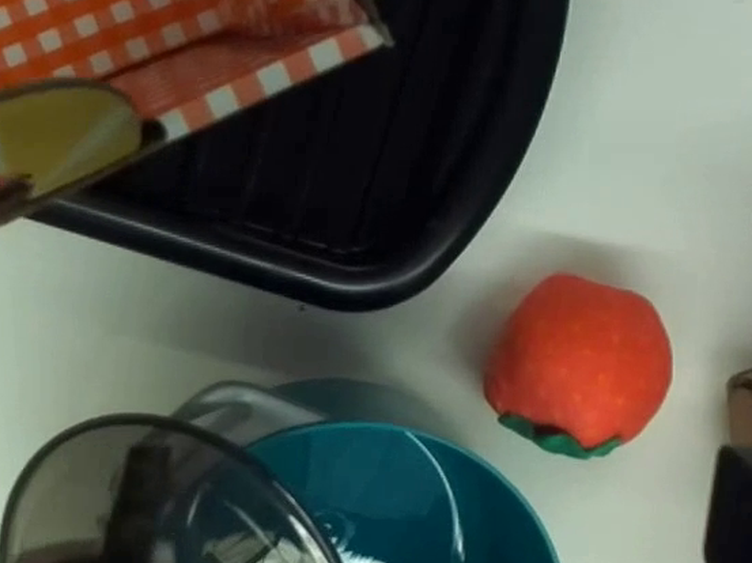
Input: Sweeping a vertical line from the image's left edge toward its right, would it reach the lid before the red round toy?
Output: yes
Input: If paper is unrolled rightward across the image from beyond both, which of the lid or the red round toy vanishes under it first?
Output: the lid
